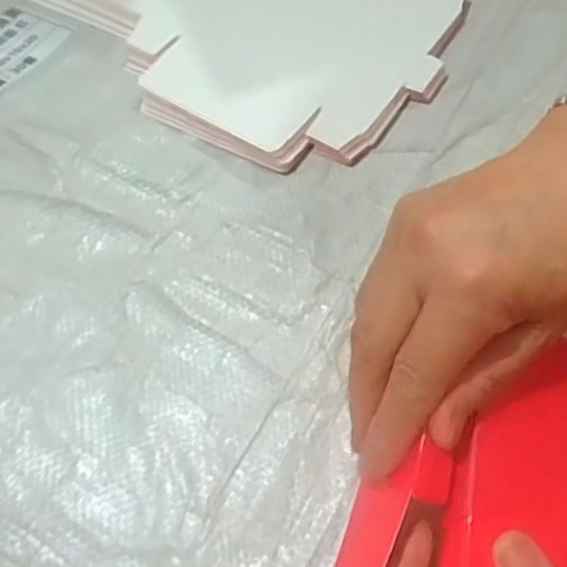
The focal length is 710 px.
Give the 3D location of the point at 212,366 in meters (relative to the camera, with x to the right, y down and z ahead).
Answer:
(-0.041, 0.048, 0.431)

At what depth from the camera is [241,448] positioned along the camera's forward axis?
410mm

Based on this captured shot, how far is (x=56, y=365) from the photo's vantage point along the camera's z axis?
0.443m

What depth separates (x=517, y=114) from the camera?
0.475 m

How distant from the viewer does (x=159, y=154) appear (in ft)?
1.609

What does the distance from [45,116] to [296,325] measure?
9.32 inches

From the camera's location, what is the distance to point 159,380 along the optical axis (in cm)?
43.3

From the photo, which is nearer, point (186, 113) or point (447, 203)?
point (447, 203)

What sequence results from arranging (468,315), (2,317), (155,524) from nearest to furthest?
(468,315)
(155,524)
(2,317)

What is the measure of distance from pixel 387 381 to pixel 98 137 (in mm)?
323

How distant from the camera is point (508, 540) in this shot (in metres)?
0.251

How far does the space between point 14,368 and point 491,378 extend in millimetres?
303

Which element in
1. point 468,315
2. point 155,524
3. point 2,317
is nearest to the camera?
point 468,315

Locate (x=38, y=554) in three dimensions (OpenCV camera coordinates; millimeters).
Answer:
(-127, 140, 397)

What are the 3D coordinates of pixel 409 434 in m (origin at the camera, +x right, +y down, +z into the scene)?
(0.046, 0.054, 0.258)

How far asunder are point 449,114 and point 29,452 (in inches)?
13.51

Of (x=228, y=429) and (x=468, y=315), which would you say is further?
(x=228, y=429)

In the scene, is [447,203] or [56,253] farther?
[56,253]

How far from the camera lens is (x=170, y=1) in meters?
0.546

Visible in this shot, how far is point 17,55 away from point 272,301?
0.282 meters

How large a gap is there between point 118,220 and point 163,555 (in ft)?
0.671

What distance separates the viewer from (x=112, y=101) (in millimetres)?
507

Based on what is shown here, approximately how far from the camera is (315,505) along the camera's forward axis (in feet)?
1.286
